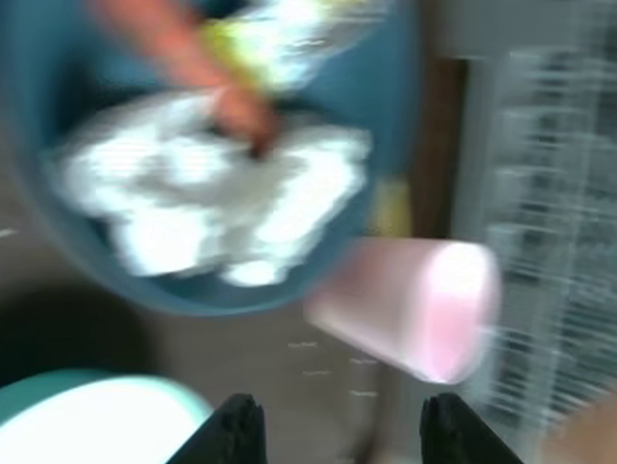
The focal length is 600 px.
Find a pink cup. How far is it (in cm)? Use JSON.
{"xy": [409, 302], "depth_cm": 29.6}
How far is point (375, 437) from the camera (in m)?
0.414
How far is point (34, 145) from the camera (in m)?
0.181
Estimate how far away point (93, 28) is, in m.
0.234
